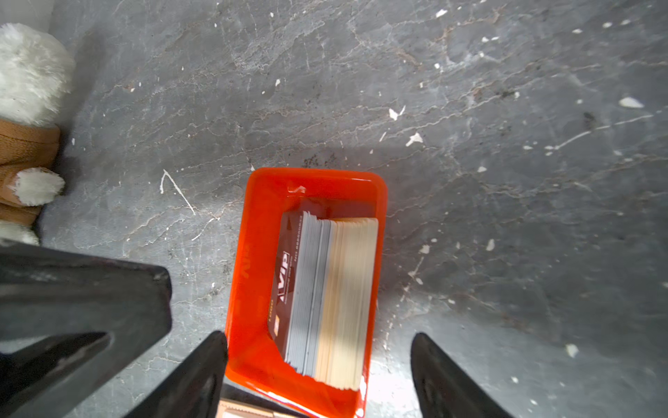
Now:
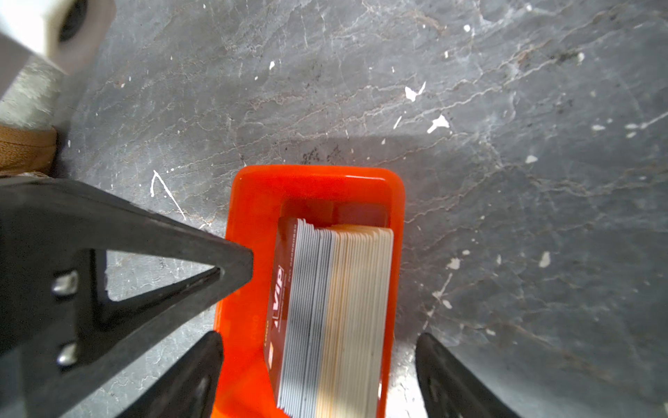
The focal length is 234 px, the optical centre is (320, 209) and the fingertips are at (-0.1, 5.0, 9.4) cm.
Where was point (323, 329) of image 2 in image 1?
[323, 297]
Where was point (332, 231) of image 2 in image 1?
[331, 220]
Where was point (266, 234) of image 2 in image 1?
[273, 226]
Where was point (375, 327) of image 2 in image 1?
[363, 296]
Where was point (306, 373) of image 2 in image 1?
[309, 331]
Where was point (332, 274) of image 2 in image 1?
[330, 254]
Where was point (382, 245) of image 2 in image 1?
[370, 230]
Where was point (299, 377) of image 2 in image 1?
[303, 335]
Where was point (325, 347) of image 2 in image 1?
[324, 310]
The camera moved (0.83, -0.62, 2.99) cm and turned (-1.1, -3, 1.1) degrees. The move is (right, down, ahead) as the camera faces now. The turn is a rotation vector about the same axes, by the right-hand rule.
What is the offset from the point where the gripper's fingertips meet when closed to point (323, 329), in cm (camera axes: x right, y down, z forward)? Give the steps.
In image 1: (323, 297)
Lens distortion: small
With the camera's turn undone = (323, 297) rotated by (1.1, 3, -1.1) degrees = (337, 292)
Parallax in y = 292 - 329 = -37 px
Pixels from centre = 292 - 209 = 83 px
Depth = (focal length * move down - pixels from centre * move ahead) / parallax = (234 * (-0.62) - 83 * 2.99) / (-37) = (-145.08 - 248.17) / (-37) = -393.25 / (-37) = 10.6 cm
Right of the camera ≈ 0.1 cm
Down from the camera ≈ 5.1 cm
Offset = (right, down, depth) - fingertips = (0.1, 5.1, 10.6) - (-0.1, 5.0, 9.4) = (0.2, 0.1, 1.2) cm
Would closing now pinch that exact spot? maybe
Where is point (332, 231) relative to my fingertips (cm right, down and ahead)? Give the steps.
In image 1: (331, 220)
Lens distortion: small
With the camera's turn undone = (331, 220) rotated by (1.1, 3, -1.1) degrees = (343, 215)
Parallax in y = 215 - 231 = -16 px
Pixels from centre = 215 - 209 = 6 px
Depth = (focal length * move down - pixels from centre * move ahead) / parallax = (234 * (-0.62) - 6 * 2.99) / (-16) = (-145.08 - 17.94) / (-16) = -163.02 / (-16) = 10.2 cm
Right of the camera = (x - centre x) * depth / focal length = (332 - 320) * 10.2 / 234 = 0.5 cm
Down from the camera = (y - centre y) * depth / focal length = (231 - 209) * 10.2 / 234 = 1.0 cm
Offset = (right, down, depth) - fingertips = (0.5, 1.0, 10.2) - (-0.1, 5.0, 9.4) = (0.6, -4.0, 0.8) cm
Would closing now pinch that exact spot? no
